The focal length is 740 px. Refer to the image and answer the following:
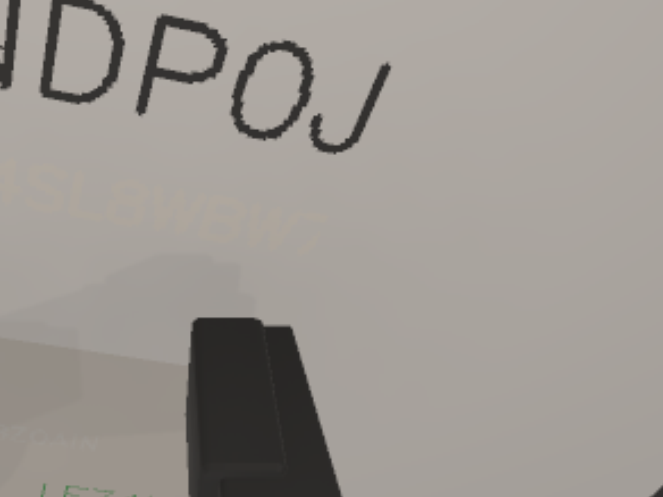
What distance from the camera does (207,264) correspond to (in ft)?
0.306

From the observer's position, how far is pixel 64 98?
0.075 m

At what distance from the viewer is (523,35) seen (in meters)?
0.083

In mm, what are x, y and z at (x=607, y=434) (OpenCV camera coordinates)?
(40, 29, 130)

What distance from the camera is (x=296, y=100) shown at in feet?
0.268

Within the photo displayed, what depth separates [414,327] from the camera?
0.107 metres

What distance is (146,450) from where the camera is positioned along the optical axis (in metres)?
0.114

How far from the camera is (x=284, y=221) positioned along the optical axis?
0.091m

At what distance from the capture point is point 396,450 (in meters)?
0.124

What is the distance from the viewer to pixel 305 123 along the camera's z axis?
0.274 ft
